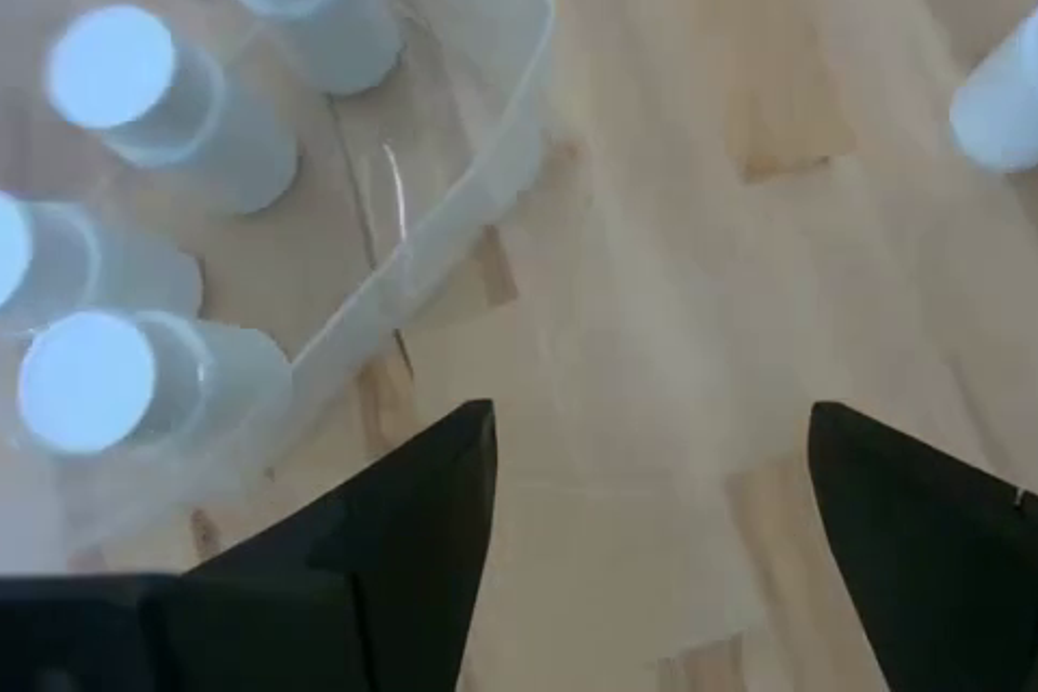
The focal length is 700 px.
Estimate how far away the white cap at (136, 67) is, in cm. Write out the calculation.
True size ~ 3.6 cm
Edges: (101, 136), (162, 19)
Size in the image = sqrt((162 - 101)**2 + (136 - 19)**2) = 132 px
Depth = focal length * true size / size in the image = 700 * 3.6 / 132 = 19.1 cm
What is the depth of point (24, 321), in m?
0.188
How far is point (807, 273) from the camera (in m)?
0.256
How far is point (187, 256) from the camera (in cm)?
25.5
